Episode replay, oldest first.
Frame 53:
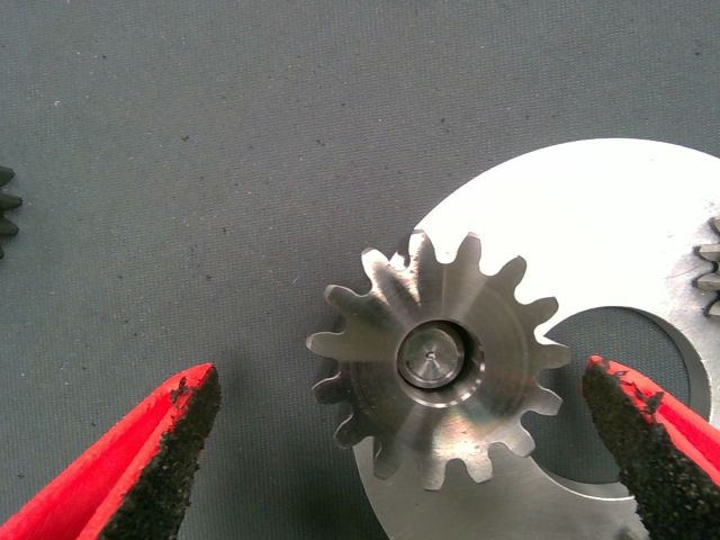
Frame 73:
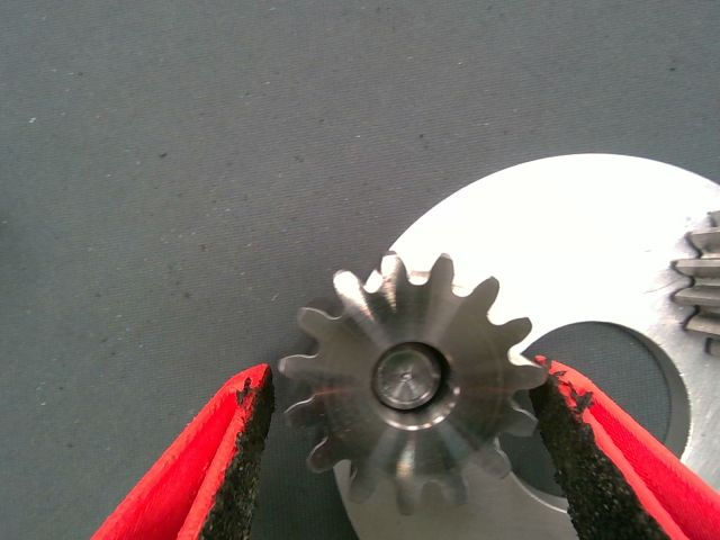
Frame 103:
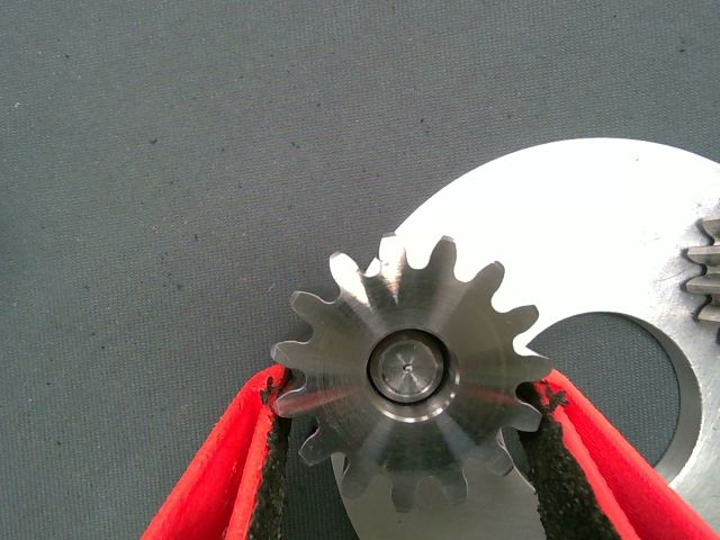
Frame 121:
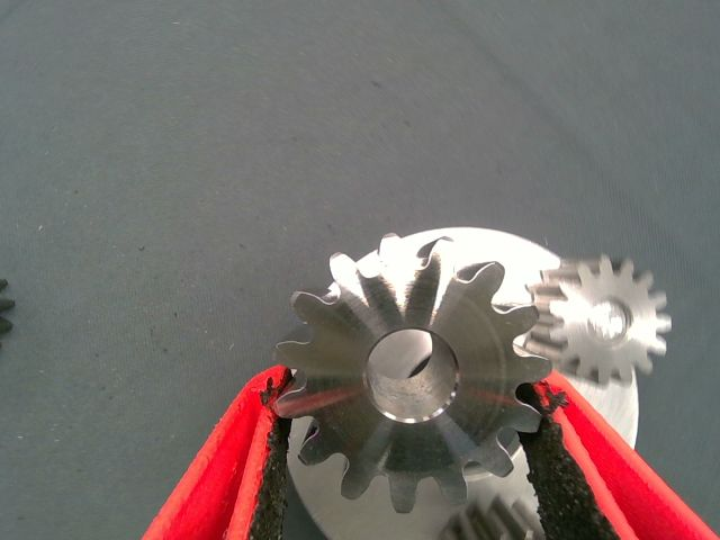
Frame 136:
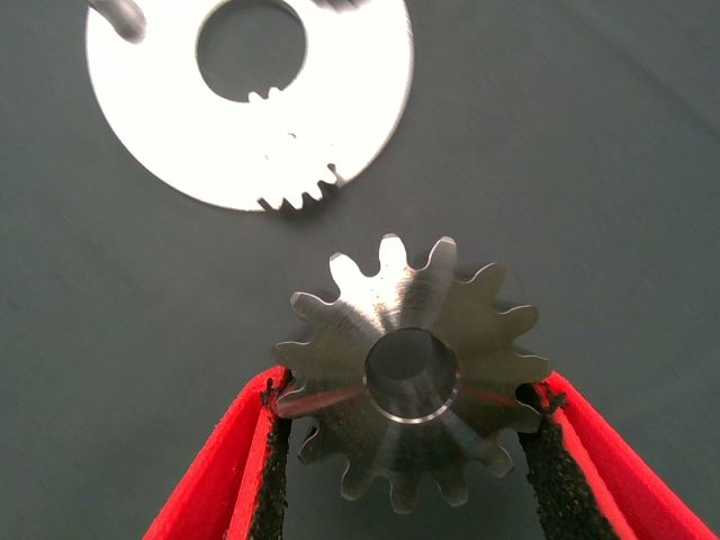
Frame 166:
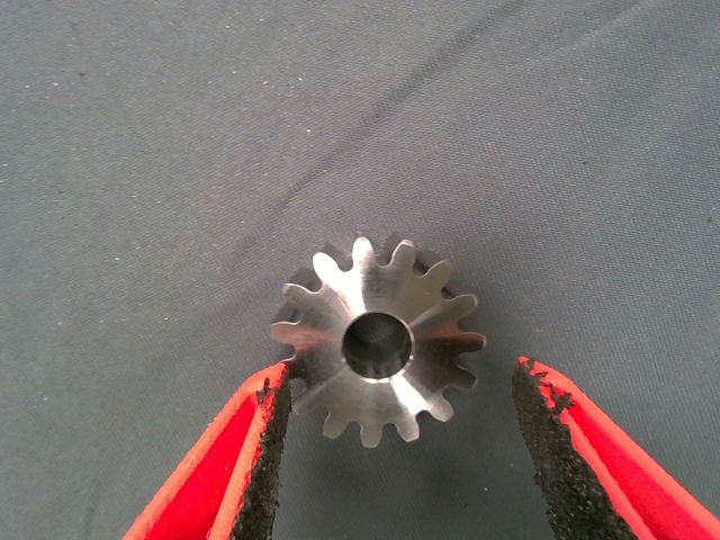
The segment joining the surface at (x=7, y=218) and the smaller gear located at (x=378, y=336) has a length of 110 millimetres.
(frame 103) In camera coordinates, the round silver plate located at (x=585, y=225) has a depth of 107 millimetres.
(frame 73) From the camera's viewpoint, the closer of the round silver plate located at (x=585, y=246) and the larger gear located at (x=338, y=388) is the larger gear.
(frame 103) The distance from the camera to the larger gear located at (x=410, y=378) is 77 millimetres.
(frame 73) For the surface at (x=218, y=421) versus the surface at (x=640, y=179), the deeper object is the surface at (x=640, y=179).
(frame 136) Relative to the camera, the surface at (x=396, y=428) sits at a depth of 75 millimetres.
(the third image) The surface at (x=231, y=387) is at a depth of 113 millimetres.
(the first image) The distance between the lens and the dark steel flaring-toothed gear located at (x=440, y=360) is 86 millimetres.
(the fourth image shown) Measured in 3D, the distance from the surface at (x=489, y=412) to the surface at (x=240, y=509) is 43 millimetres.
